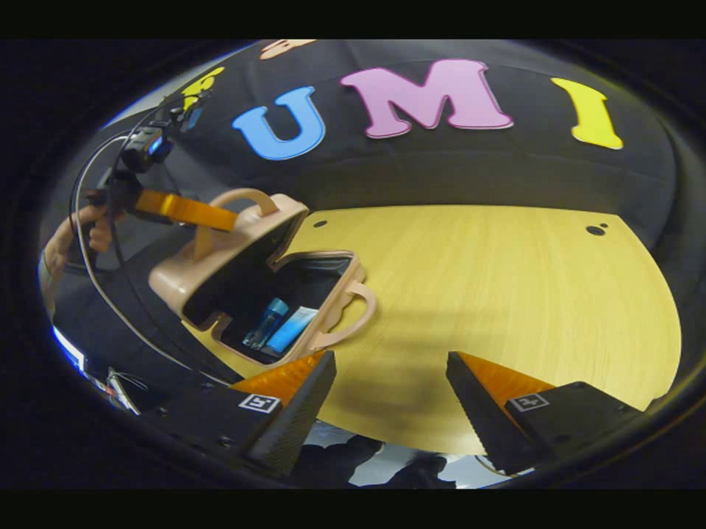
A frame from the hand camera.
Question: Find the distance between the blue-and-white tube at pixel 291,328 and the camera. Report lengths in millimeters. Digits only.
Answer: 384

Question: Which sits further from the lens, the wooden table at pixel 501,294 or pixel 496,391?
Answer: wooden table at pixel 501,294

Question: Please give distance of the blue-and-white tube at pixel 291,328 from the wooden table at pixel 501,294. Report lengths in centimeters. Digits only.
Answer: 37.9

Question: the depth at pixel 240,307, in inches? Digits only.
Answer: 17.6

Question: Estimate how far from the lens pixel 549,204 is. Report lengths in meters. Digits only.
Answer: 0.426

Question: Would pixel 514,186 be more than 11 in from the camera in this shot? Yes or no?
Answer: Yes

